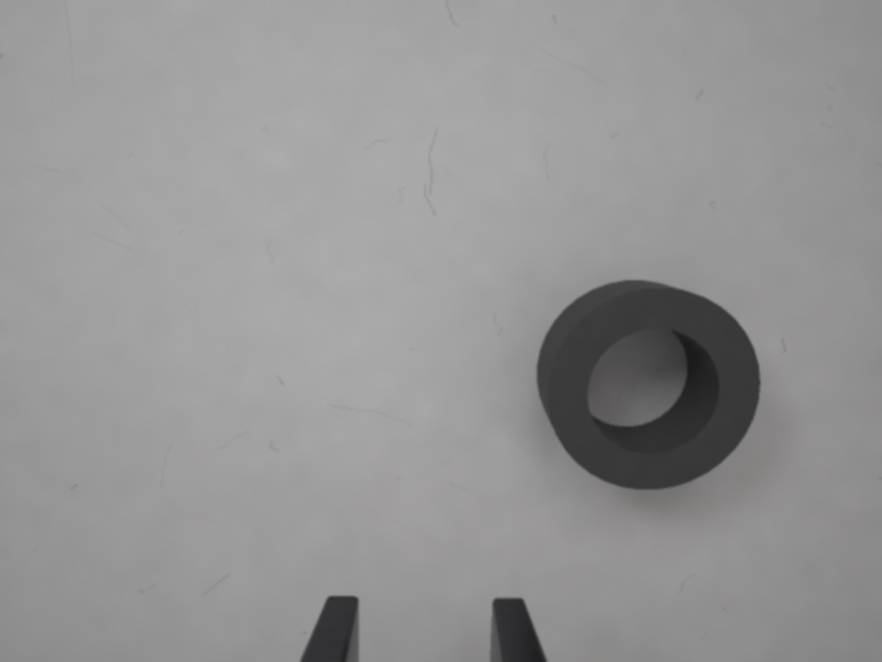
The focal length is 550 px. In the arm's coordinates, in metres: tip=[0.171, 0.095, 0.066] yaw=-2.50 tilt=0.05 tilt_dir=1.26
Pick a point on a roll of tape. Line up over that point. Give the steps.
Roll of tape: pixel (691, 419)
Spot straight below the gripper: (432, 542)
Offset right in the picture ≈ 0.067 m
Offset up in the picture ≈ 0.046 m
Picture right, in the arm's axes = (cos(yaw), sin(yaw)) = (cos(-2.50), sin(-2.50)) = (-0.801, -0.598)
Picture up, in the arm's axes = (-sin(yaw), cos(yaw)) = (0.598, -0.801)
Move = offset right × picture right + offset up × picture up = 0.067 × (-0.801, -0.598) + 0.046 × (0.598, -0.801) = (-0.026, -0.077) m
Goal = tip + move = (0.171, 0.095) + (-0.026, -0.077) = (0.145, 0.018) m
Length of the move = √((-0.026)² + (-0.077)²) = 0.081 m
Lined up already (within 0.02 m)? 0.081 ≥ 0.02, so no
